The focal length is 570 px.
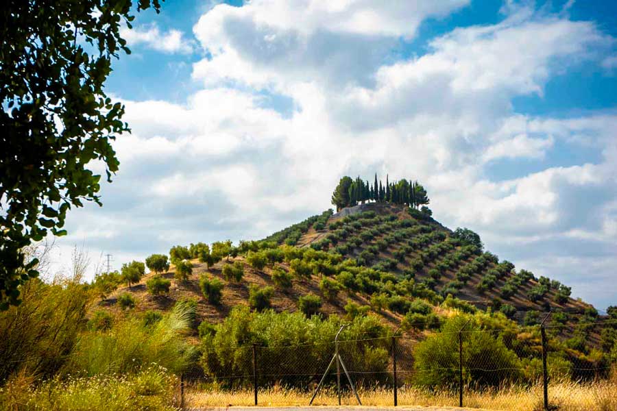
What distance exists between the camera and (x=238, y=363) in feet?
81.5

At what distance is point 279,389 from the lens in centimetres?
1973

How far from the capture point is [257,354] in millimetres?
24703

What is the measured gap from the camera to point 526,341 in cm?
3453

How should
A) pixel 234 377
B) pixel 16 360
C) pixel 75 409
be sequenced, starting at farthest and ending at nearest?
1. pixel 234 377
2. pixel 16 360
3. pixel 75 409

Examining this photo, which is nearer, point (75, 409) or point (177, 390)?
point (75, 409)

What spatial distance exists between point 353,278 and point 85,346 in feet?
136

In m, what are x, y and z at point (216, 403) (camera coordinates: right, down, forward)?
(-2.75, 5.95, 17.12)

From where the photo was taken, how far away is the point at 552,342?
37938 millimetres

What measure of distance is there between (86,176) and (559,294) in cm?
7088

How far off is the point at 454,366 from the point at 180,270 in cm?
2913

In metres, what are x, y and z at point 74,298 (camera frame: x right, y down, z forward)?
(-5.06, 2.01, 12.31)

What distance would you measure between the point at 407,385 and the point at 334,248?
54.8 meters

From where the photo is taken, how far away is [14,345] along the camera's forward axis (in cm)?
1080

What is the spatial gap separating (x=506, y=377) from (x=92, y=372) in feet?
45.7

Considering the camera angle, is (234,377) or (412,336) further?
(412,336)

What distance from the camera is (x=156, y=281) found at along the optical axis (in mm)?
40469

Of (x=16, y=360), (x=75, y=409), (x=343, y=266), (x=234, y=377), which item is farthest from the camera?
(x=343, y=266)

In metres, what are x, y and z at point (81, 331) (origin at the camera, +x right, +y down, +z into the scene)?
(-5.27, 2.93, 13.26)

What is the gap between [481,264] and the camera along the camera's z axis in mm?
78375

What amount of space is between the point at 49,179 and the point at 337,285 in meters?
44.3

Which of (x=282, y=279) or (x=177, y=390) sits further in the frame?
(x=282, y=279)

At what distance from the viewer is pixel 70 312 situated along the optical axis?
12.2m
